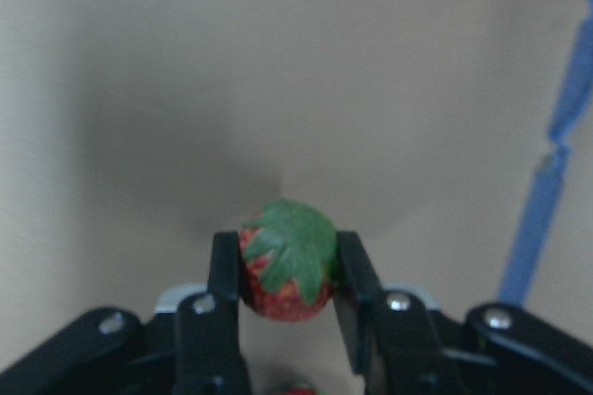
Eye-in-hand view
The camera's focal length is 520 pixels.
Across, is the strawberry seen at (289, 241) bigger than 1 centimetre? yes
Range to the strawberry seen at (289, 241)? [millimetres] 140 millimetres
